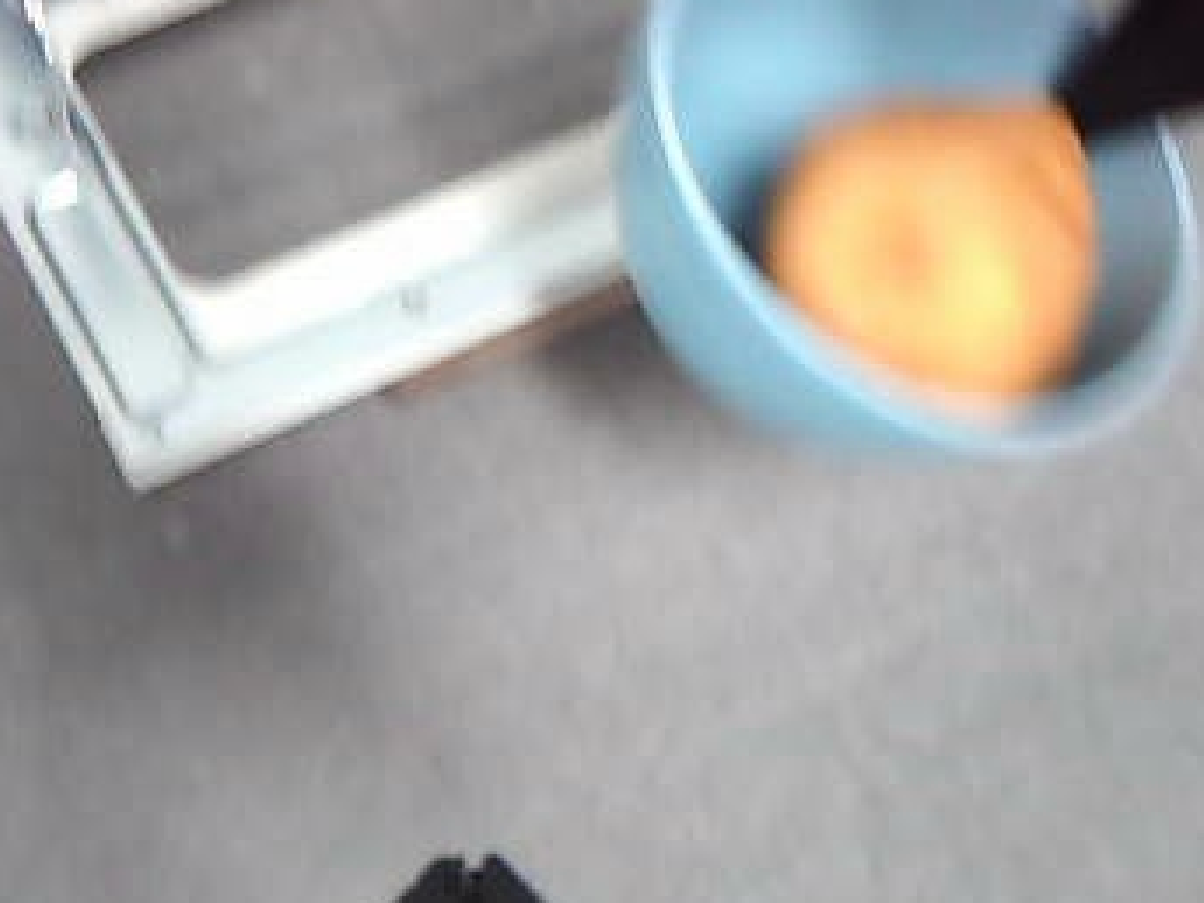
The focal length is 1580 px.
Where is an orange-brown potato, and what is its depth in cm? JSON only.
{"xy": [925, 222], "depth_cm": 34.1}
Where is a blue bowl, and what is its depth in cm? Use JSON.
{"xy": [810, 1], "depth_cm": 37.3}
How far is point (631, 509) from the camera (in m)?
0.440
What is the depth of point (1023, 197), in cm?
34.4
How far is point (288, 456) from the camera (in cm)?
44.3
